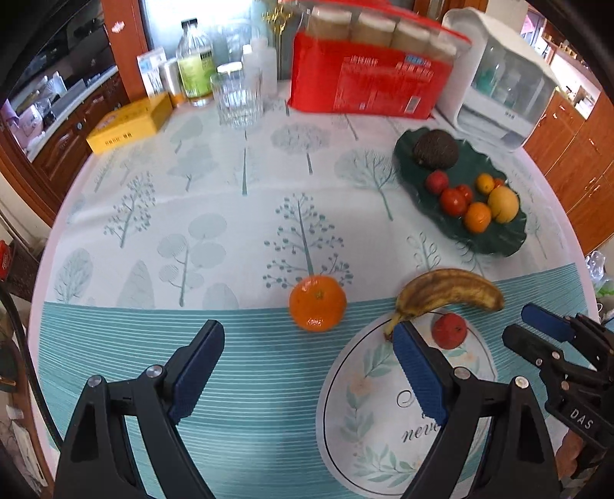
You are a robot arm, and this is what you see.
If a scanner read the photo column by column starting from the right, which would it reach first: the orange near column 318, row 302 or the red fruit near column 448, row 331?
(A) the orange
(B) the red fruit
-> (B) the red fruit
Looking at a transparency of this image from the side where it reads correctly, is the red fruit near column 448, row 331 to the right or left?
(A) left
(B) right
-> (B) right
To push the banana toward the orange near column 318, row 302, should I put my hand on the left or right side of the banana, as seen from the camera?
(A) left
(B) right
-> (B) right
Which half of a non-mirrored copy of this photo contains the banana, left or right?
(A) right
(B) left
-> (A) right
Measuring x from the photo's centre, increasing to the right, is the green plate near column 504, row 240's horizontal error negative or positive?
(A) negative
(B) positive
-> (B) positive
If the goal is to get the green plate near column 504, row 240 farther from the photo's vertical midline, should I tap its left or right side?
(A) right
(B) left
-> (B) left
